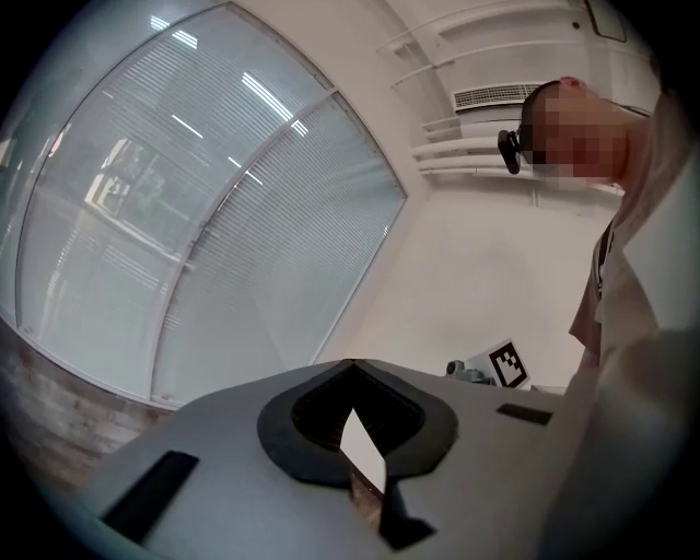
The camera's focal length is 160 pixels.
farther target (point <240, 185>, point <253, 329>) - point <253, 329>
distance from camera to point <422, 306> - 128 cm
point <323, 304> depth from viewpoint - 123 cm
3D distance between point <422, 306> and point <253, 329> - 125 cm
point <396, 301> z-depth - 144 cm
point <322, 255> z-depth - 111 cm
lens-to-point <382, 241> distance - 146 cm
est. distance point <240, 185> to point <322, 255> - 65 cm
